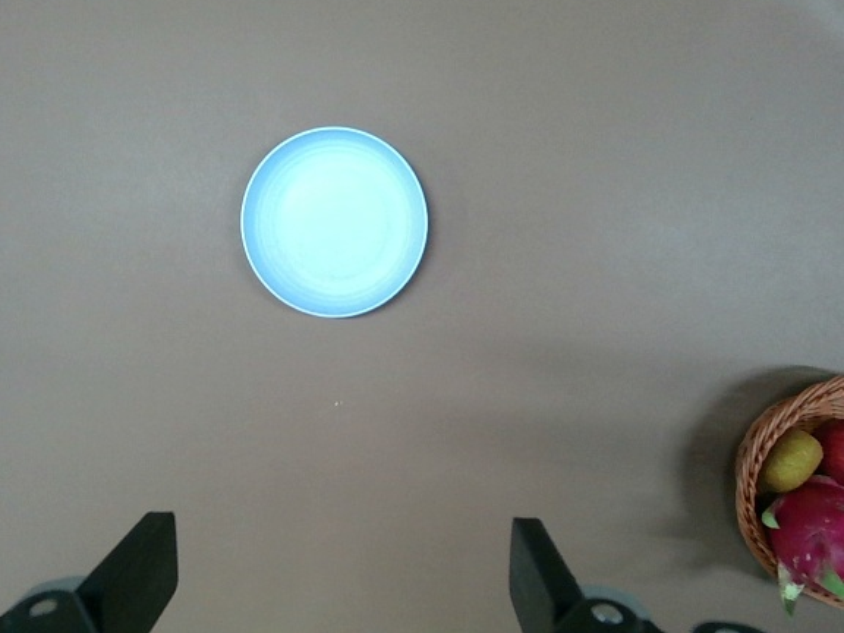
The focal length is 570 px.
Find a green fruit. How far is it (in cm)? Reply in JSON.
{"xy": [793, 460], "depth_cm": 56.7}
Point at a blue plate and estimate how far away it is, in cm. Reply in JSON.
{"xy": [334, 208], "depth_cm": 61.3}
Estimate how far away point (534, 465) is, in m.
0.651
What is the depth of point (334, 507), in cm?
66.8
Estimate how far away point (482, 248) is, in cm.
62.1
